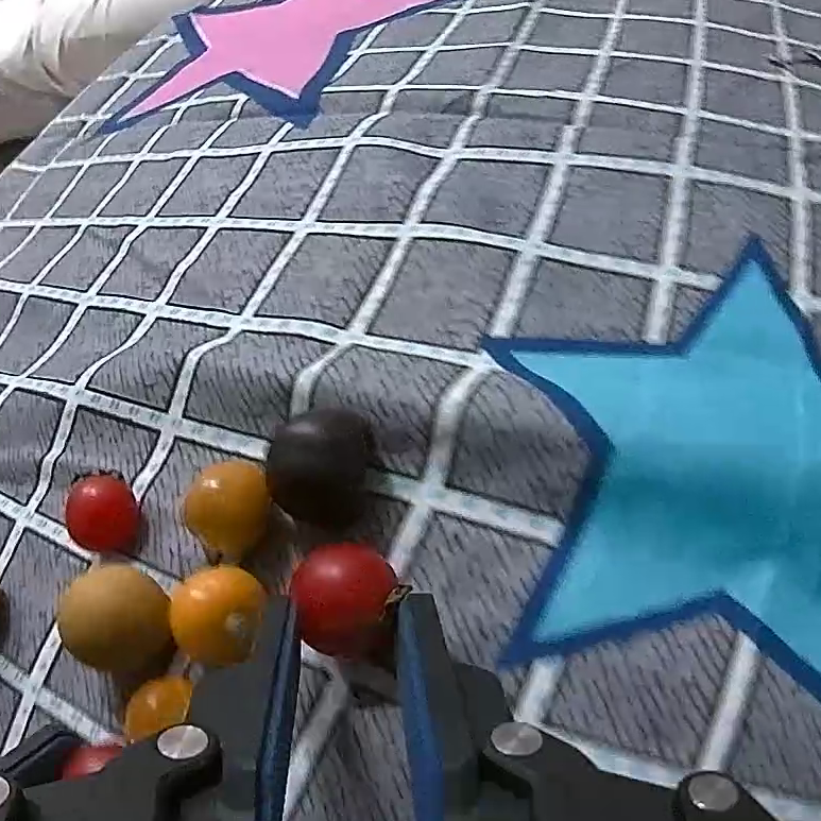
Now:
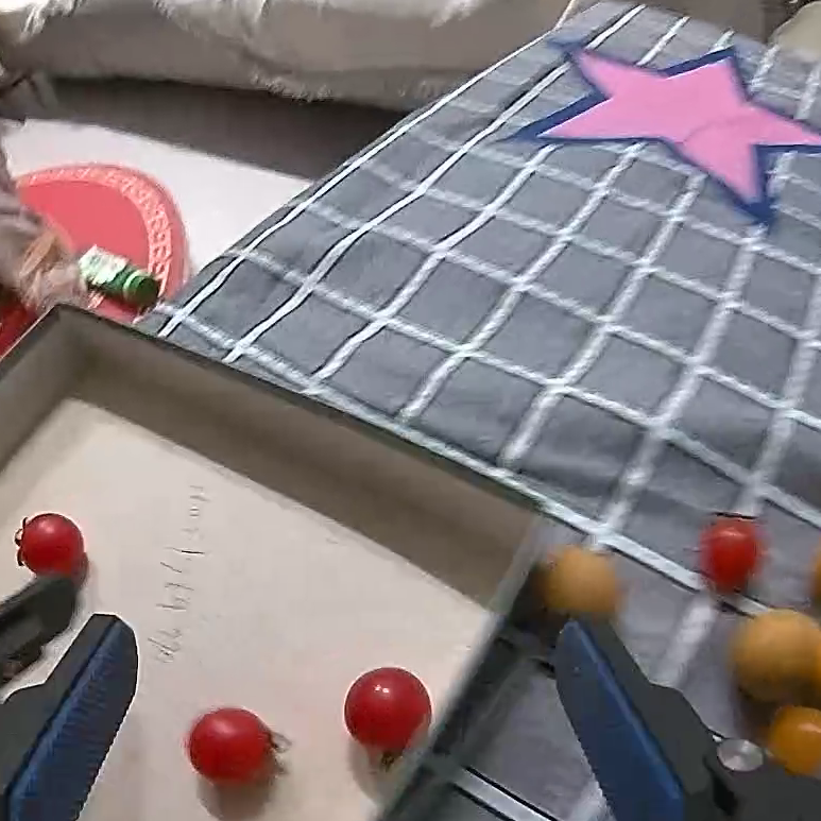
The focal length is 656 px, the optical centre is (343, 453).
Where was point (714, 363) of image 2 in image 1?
[175, 300]
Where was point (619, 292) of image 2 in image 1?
[111, 260]
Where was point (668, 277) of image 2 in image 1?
[164, 223]
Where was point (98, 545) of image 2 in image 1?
out of view
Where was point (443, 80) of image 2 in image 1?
hidden
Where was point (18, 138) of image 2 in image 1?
out of view
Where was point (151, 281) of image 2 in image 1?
out of view
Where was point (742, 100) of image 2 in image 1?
out of view
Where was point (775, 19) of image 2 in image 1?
out of view
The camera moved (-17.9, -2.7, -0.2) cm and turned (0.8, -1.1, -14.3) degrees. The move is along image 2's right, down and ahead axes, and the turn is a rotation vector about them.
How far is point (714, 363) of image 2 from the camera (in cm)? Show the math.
In image 1: (175, 300)
Lens distortion: too large to triangulate
Depth by eye ~ 21.7 cm
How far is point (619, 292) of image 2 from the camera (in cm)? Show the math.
In image 1: (111, 260)
Lens distortion: too large to triangulate
Depth by eye ~ 24.5 cm
